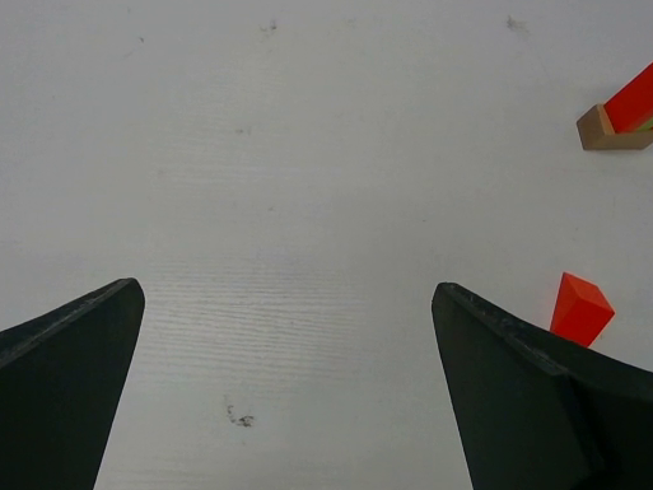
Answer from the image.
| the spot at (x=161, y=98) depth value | 33 centimeters. |
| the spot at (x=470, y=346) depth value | 12 centimeters. |
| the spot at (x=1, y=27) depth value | 33 centimeters. |
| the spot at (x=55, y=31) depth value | 34 centimeters. |
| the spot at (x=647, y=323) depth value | 34 centimeters. |
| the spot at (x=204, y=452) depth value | 28 centimeters. |
